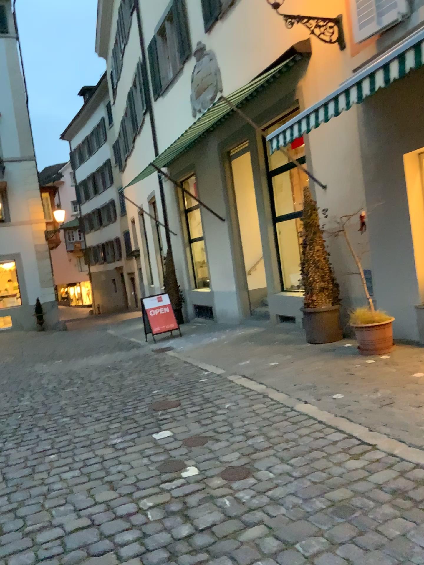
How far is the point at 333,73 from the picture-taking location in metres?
4.36

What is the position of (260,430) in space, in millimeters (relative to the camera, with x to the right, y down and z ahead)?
(388, 1206, 3668)

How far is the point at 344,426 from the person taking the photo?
11.4 feet

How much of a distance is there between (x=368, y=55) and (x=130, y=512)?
3773mm

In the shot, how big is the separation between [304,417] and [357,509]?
4.78 ft

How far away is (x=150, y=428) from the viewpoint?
13.1 ft

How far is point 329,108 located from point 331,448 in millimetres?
2953

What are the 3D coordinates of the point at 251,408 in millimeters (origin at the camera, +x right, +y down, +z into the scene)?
(367, 1190, 4227)

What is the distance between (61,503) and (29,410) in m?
2.30

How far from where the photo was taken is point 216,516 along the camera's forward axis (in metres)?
2.47

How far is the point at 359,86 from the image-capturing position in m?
3.85

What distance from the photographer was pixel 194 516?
2.49 m

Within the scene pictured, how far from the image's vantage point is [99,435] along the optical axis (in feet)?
13.0

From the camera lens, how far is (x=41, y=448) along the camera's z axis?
3764 mm

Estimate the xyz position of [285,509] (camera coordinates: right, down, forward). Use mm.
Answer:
(385, 1218, 2445)

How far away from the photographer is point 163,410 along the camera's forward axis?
446 cm
